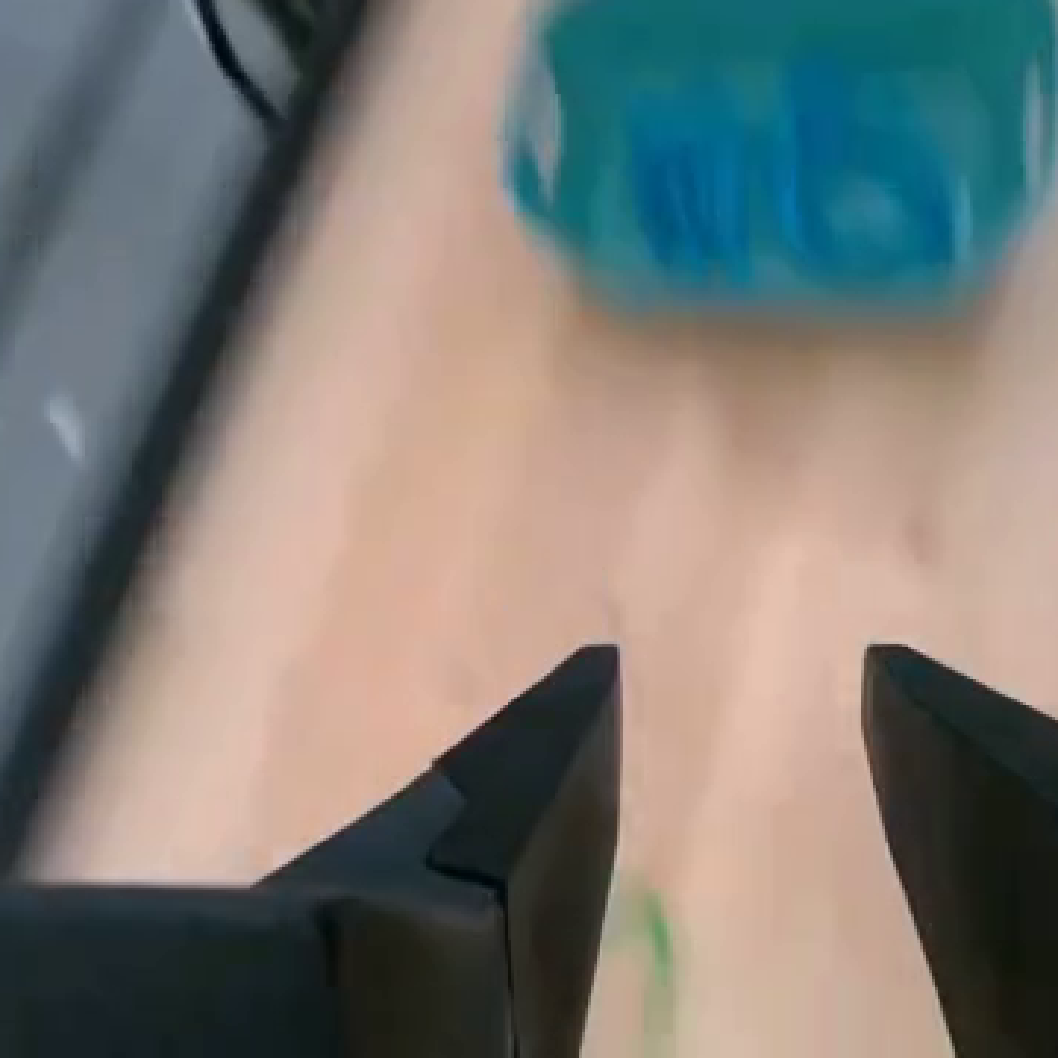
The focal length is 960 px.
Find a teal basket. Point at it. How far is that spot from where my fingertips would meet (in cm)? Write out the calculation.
Where the fingertips would meet: pixel (745, 704), depth ≈ 11.0 cm
Teal basket: pixel (783, 157), depth ≈ 30.9 cm
Ahead = object depth − fingertip depth = 30.9 − 11.0 = 19.9 cm
Right of the fingertips ≈ 3.1 cm
Down from the fingertips ≈ -14.3 cm
Distance = √(ahead² + right² + down²) = √(19.9² + 3.1² + (-14.3)²) = 24.7 cm
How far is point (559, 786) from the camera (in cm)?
7.1
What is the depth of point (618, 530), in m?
0.302
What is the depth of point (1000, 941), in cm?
7.4
